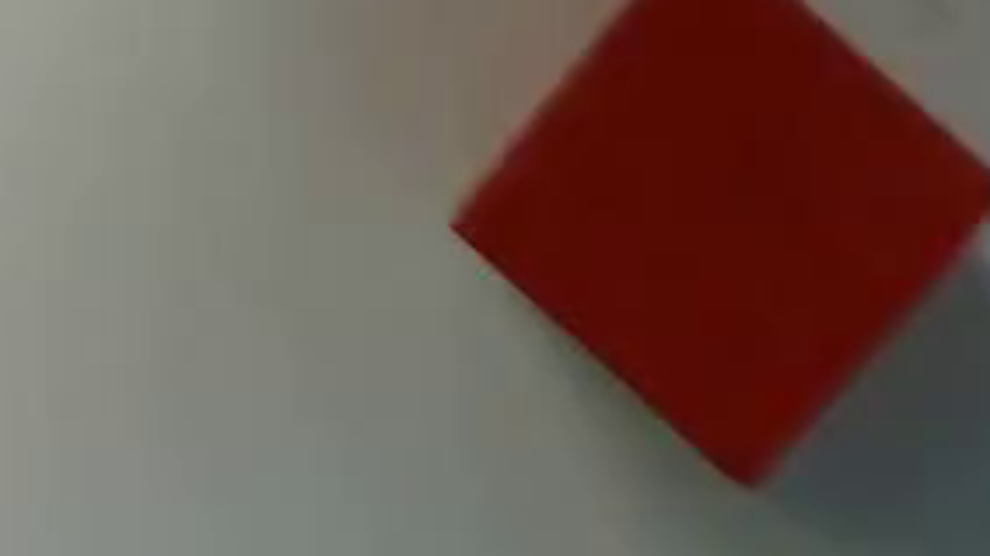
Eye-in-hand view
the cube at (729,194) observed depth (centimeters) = 26
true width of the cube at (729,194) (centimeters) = 5
